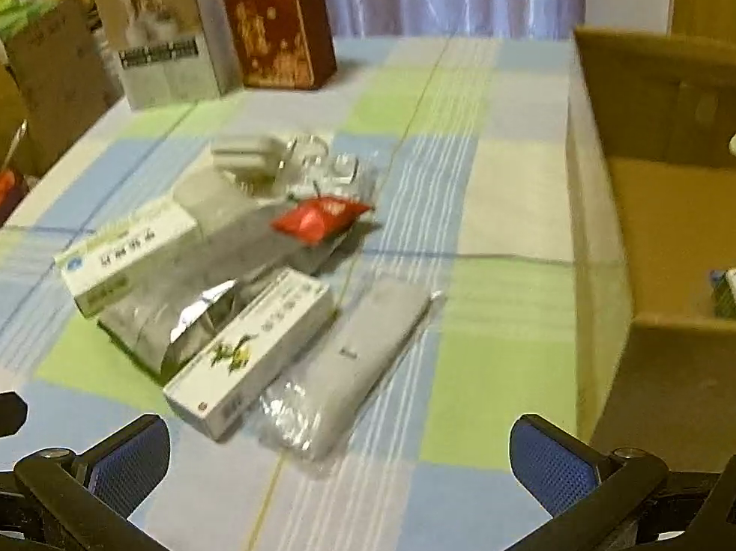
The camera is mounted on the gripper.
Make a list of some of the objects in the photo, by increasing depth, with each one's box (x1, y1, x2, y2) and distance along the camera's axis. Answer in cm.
- clear plastic wrapped package: [259, 276, 433, 465]; 30.5 cm
- white rectangular box: [165, 269, 334, 439]; 32.5 cm
- clear plastic wrapped package: [99, 204, 347, 382]; 35.3 cm
- red snack packet: [271, 196, 372, 246]; 40.7 cm
- white rectangular box: [54, 197, 202, 317]; 42.1 cm
- clear plastic wrapped package: [275, 135, 378, 204]; 47.9 cm

